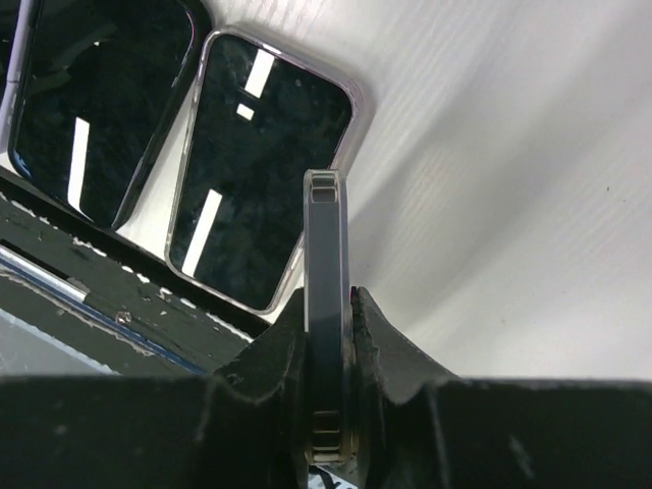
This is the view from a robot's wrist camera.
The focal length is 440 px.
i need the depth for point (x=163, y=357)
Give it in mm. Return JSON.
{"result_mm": 331}

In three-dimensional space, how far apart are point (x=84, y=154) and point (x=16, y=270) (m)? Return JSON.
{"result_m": 0.142}

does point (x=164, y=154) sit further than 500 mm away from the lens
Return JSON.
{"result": false}

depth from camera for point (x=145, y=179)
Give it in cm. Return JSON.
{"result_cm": 24.7}

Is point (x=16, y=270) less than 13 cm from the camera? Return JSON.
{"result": false}

